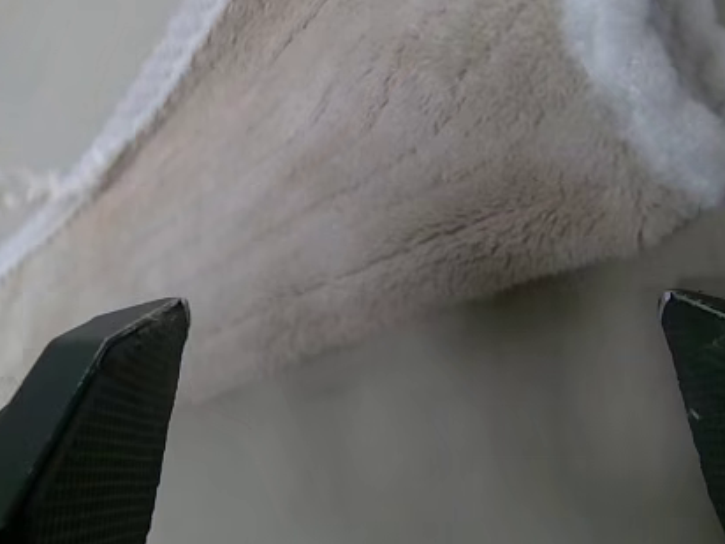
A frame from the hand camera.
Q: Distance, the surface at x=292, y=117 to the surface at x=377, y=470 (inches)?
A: 2.8 inches
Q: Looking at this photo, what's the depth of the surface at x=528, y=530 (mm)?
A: 106 millimeters
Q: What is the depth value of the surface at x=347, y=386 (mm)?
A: 134 millimeters
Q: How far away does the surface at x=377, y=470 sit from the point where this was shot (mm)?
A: 126 millimeters
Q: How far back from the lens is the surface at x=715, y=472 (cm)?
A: 8.3 centimeters
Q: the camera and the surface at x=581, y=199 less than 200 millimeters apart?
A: yes
